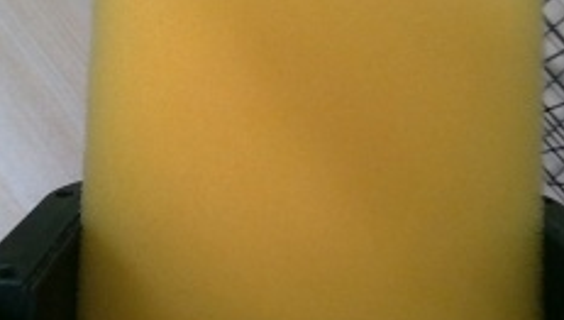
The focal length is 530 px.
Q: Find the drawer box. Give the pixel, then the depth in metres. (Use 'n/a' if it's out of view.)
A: n/a
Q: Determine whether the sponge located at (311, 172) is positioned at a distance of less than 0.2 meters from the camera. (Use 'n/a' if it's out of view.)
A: yes
